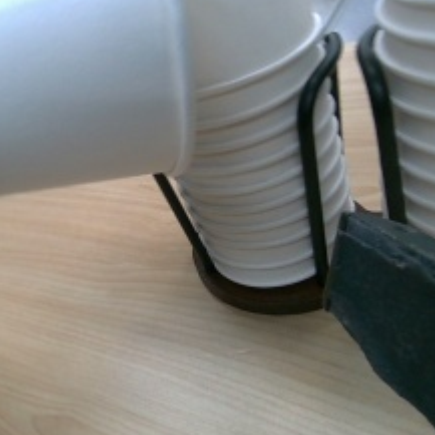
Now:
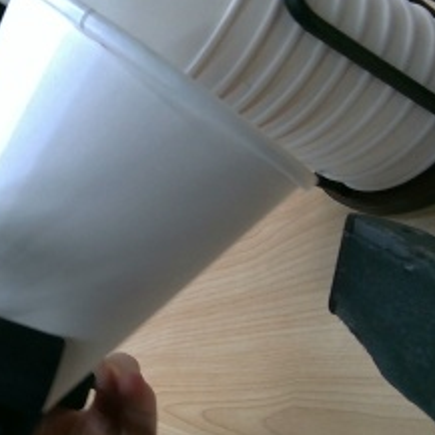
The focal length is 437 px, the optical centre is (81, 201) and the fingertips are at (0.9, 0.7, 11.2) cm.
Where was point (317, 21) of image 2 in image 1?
[308, 127]
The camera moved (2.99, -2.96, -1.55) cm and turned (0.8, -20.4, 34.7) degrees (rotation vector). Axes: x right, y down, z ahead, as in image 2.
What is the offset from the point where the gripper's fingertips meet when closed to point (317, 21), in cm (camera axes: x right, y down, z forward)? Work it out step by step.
In image 1: (308, 127)
Lens distortion: small
With the camera's turn undone = (308, 127) rotated by (-0.8, 20.4, -34.7) degrees = (431, -87)
Disparity in x = 431 - 317 = 114 px
Pixels from centre = 431 - 81 = 350 px
Depth = (focal length * move right - pixels from centre * move ahead) / disparity = (437 * 2.99 - 350 * (-1.55)) / 114 = (1306.63 - (-542.5)) / 114 = 1849.13 / 114 = 16.2 cm
Right of the camera ~ 8.9 cm
Down from the camera ~ -6.8 cm
From the fingertips = (right, down, depth) - fingertips = (8.9, -6.8, 16.2) - (0.9, 0.7, 11.2) = (8.0, -7.5, 5.0) cm
If I closed now, would that point be between the fingertips? no
